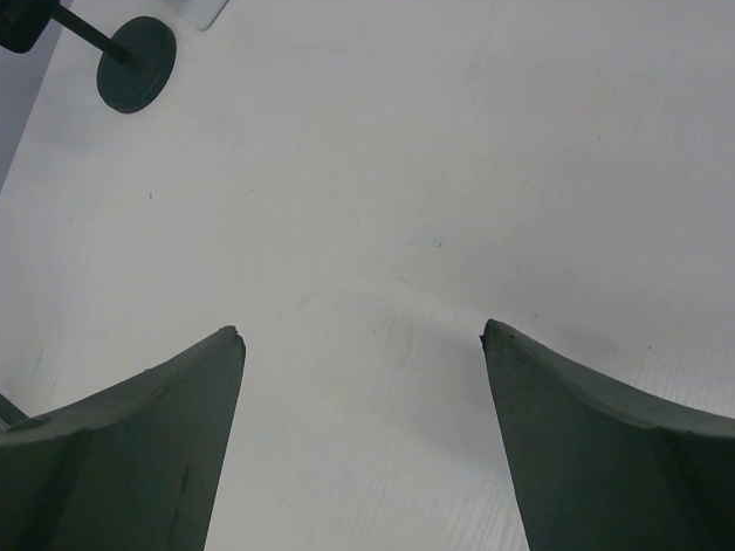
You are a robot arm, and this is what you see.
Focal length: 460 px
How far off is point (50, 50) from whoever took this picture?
The depth is 63.6 centimeters.

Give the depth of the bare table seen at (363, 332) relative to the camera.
34.0 centimeters, roughly.

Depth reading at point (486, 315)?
About 30.4 centimeters.

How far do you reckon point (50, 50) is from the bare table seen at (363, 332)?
roughly 64.0 centimeters

